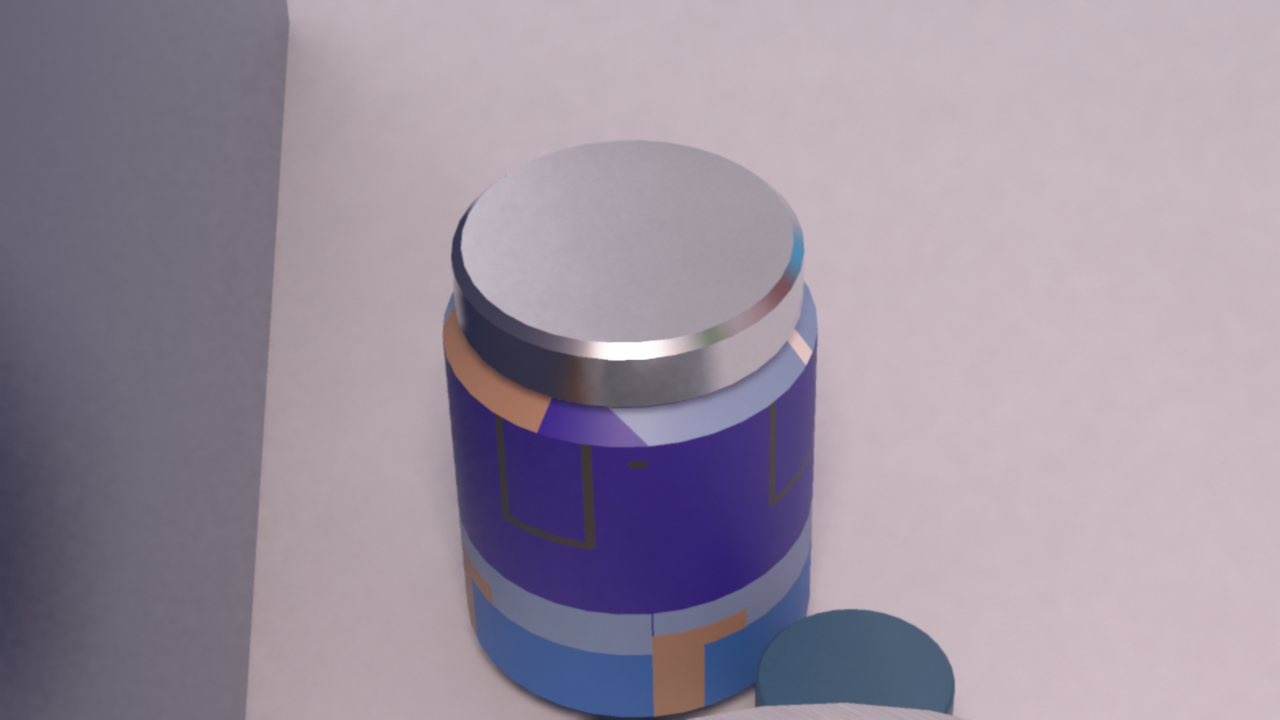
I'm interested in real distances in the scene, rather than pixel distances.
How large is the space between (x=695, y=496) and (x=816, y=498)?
0.095 meters

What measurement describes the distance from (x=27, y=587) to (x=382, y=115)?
14.83 inches

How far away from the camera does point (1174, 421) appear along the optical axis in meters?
0.576

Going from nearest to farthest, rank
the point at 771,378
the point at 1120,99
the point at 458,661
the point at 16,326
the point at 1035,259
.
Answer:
the point at 16,326
the point at 771,378
the point at 458,661
the point at 1035,259
the point at 1120,99

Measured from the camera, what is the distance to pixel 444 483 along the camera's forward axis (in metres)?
0.566

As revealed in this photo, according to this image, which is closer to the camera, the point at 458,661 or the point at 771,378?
the point at 771,378

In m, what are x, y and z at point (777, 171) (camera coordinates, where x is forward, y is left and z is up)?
(0.651, -0.035, 0.047)

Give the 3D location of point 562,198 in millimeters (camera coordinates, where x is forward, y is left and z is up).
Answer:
(482, 14, 30)

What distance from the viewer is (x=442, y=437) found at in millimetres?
577

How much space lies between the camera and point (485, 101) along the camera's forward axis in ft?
2.223

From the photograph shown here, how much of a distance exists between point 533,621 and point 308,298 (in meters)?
0.149

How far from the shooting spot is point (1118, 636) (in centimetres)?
52.6

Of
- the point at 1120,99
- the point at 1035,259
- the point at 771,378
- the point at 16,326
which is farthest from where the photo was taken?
the point at 1120,99

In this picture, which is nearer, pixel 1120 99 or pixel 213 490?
pixel 213 490

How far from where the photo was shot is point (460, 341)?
1.566 ft

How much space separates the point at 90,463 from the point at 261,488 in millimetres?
210

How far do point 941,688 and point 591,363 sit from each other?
9.3cm

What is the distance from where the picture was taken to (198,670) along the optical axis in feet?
1.476

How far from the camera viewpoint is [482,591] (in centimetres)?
50.6

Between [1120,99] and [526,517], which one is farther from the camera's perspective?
[1120,99]

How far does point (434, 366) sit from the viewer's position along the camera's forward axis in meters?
0.596

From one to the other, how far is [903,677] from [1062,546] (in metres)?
0.079

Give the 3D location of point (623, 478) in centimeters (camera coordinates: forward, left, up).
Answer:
(46.4, 0.3, -2.1)
